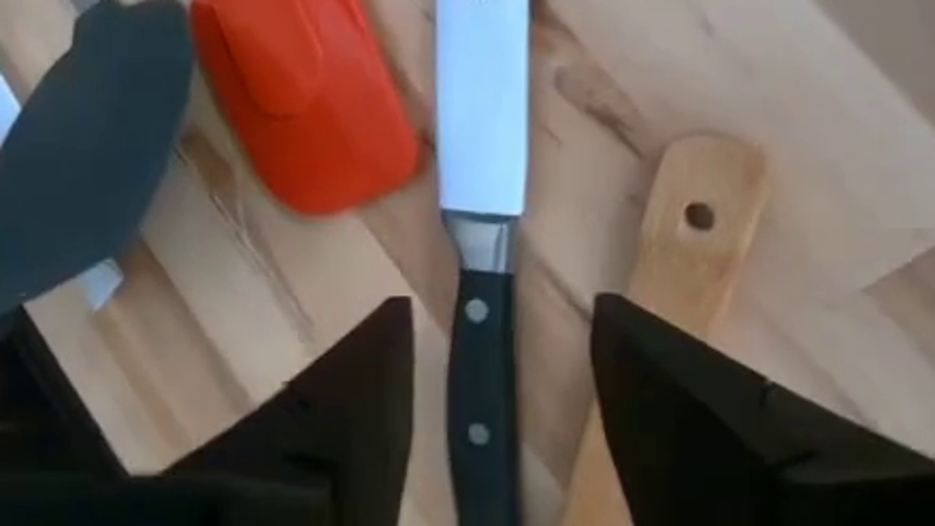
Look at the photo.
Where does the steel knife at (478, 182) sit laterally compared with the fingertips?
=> 2 mm to the left
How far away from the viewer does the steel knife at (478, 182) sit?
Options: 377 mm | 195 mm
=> 195 mm
